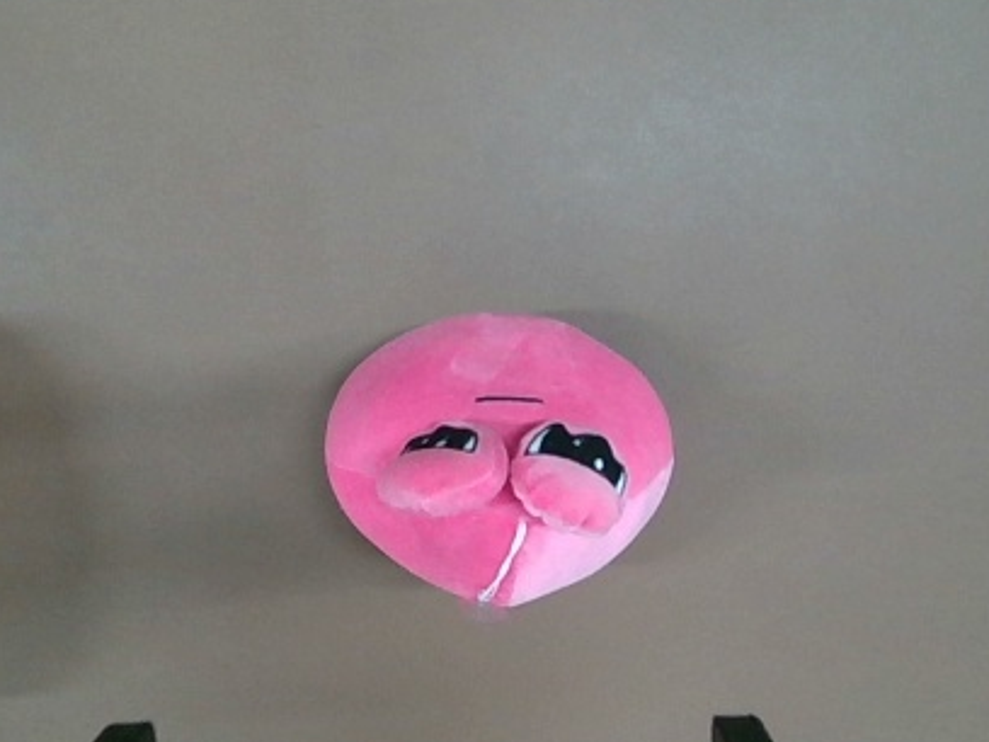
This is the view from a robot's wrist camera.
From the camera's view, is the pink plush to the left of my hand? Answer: no
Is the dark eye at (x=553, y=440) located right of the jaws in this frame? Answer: yes
